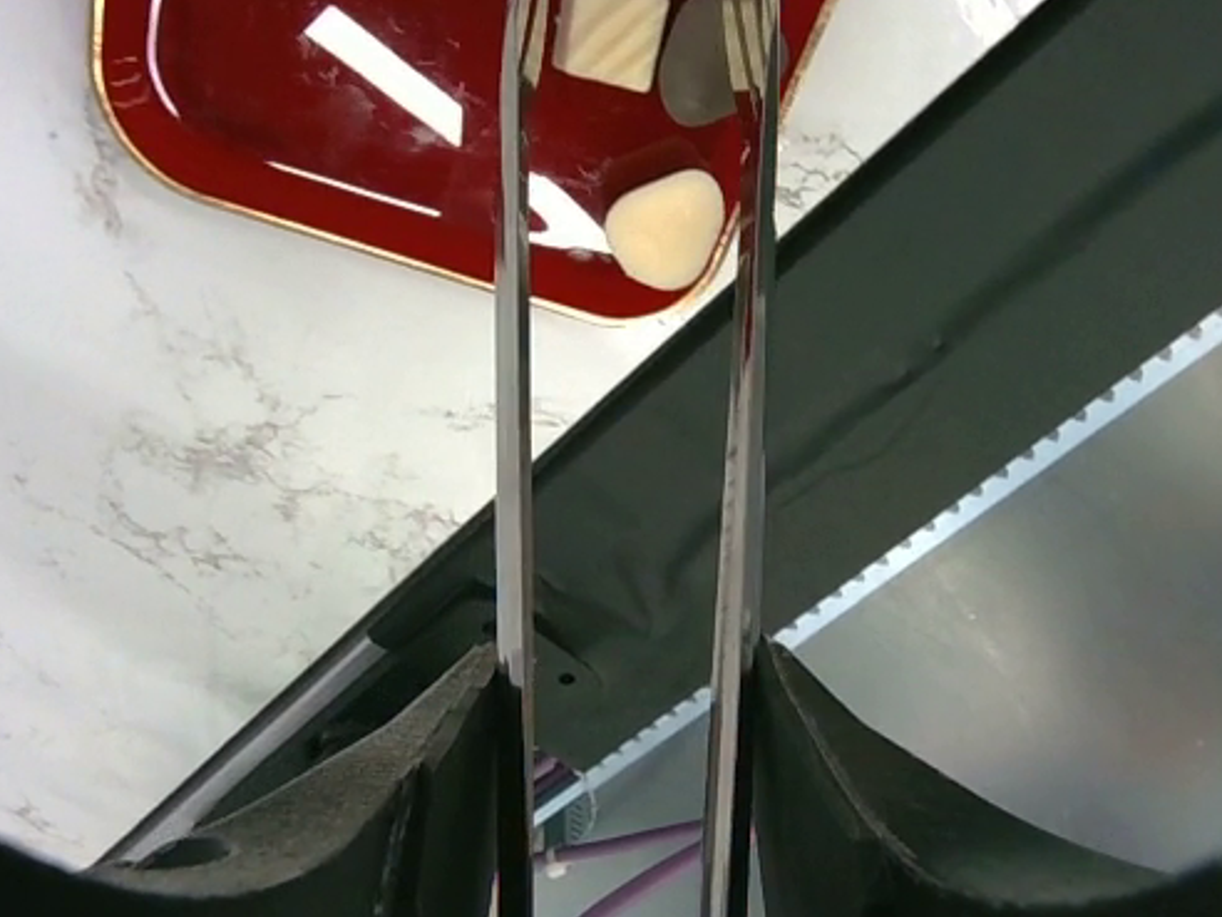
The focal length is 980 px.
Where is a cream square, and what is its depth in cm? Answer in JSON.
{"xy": [614, 26], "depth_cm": 24.2}
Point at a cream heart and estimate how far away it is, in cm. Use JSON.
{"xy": [669, 224], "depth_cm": 27.0}
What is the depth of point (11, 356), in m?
0.297
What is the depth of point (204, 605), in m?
0.360
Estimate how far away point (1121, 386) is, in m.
0.335
